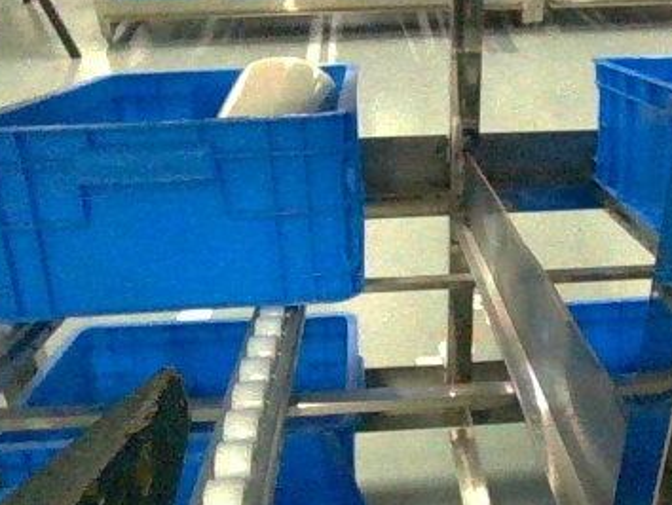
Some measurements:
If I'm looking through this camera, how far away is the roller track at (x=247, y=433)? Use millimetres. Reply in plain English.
About 522 mm from the camera.

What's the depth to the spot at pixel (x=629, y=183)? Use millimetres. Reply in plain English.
It's roughly 873 mm from the lens.

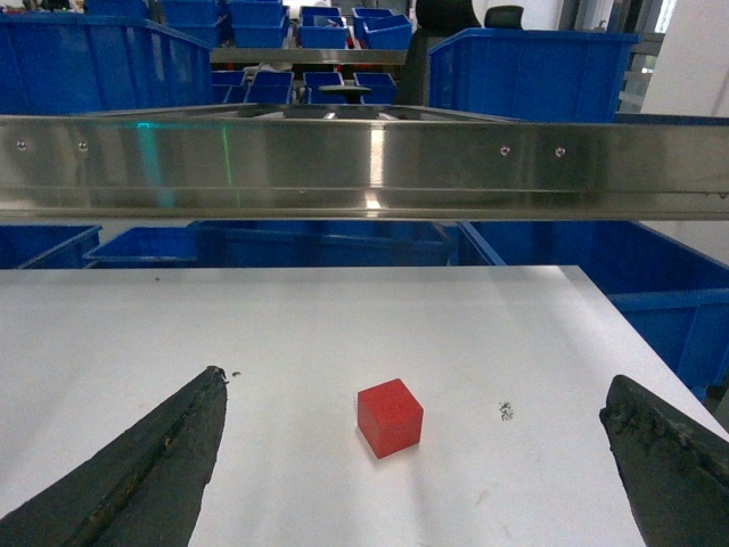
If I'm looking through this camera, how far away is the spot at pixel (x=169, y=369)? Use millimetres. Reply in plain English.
About 396 mm from the camera.

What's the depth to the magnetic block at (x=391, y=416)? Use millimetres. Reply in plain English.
It's roughly 313 mm from the lens.

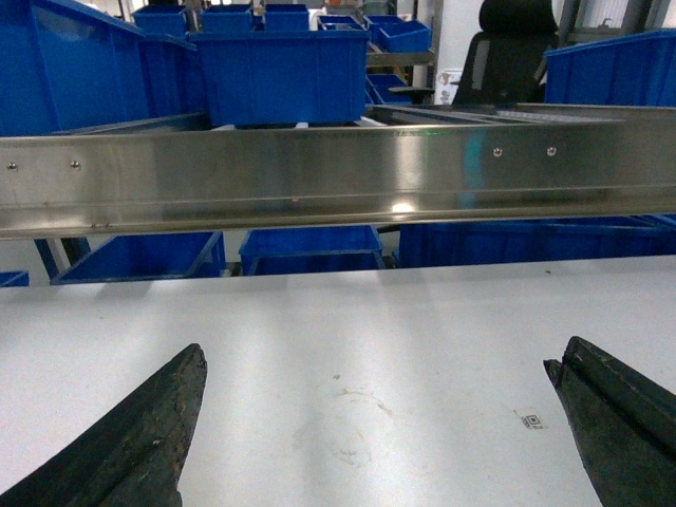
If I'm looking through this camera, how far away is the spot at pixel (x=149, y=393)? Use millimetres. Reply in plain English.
About 79 mm from the camera.

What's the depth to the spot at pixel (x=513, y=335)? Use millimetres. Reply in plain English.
It's roughly 427 mm from the lens.

